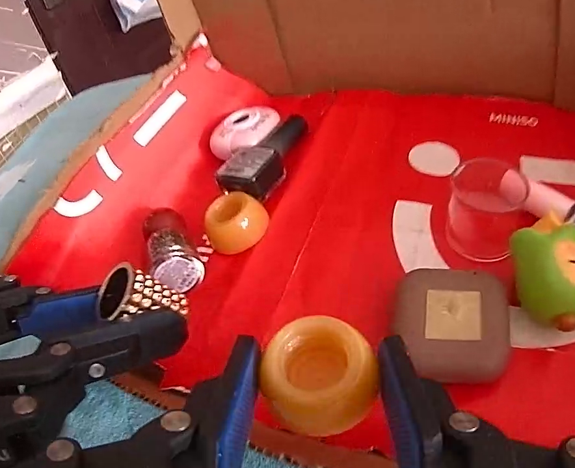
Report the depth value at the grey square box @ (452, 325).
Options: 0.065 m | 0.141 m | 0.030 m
0.141 m
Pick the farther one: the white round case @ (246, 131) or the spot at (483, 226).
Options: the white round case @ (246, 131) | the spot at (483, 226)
the white round case @ (246, 131)
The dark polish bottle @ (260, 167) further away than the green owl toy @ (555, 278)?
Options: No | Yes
Yes
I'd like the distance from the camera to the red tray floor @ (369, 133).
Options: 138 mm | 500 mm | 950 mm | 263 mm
263 mm
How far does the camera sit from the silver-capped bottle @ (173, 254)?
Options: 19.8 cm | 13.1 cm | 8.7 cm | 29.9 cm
19.8 cm
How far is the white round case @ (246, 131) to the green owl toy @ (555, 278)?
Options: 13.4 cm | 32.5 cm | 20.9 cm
20.9 cm
